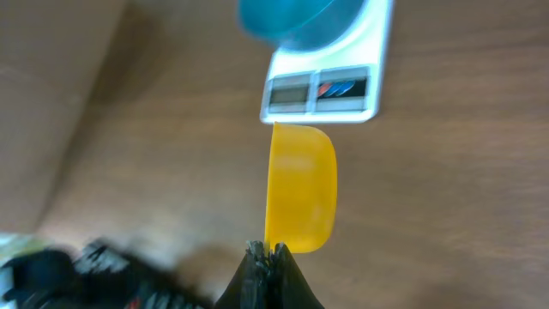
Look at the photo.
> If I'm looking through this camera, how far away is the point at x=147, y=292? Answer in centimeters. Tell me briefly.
The depth of the point at x=147, y=292 is 39.9 centimeters.
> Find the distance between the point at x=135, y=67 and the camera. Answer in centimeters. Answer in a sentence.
Measured from the camera, the point at x=135, y=67 is 72.4 centimeters away.
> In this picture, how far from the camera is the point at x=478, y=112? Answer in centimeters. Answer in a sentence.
From where the picture was taken, the point at x=478, y=112 is about 25.9 centimeters away.
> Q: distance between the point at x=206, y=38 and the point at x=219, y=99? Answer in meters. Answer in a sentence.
A straight line from the point at x=206, y=38 to the point at x=219, y=99 would be 0.174 meters long.
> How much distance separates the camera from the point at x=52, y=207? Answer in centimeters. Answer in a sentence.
The point at x=52, y=207 appears at a camera distance of 75.4 centimeters.
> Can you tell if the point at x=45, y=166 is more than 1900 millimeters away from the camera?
No
